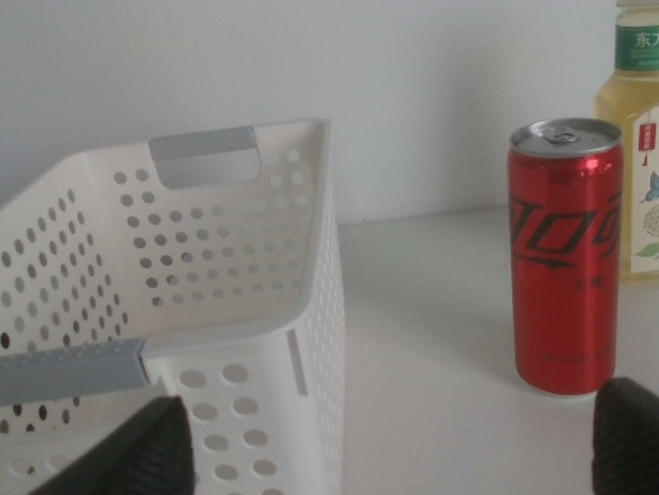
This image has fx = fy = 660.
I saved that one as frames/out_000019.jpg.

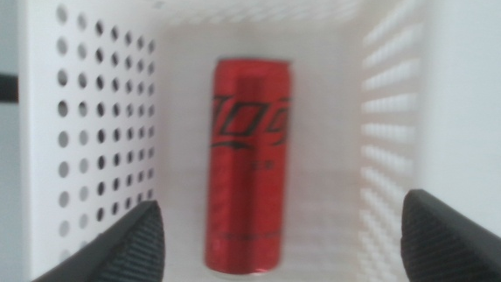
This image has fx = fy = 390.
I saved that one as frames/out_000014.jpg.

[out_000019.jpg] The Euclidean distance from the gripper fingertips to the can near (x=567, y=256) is 22 centimetres.
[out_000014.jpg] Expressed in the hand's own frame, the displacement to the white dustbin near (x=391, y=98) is 6 centimetres to the right, 0 centimetres up and 12 centimetres forward.
